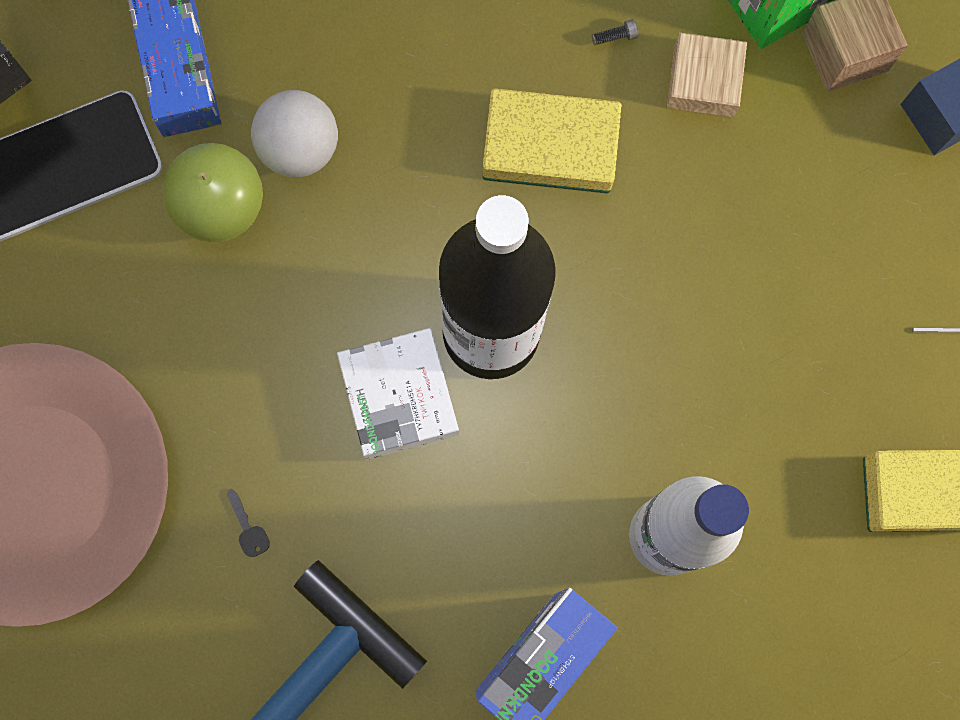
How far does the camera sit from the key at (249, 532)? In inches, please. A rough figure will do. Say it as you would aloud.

forty-two inches

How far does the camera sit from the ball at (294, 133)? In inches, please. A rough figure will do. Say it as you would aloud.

forty-two inches

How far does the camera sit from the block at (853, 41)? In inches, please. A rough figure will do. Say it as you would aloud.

forty-three inches

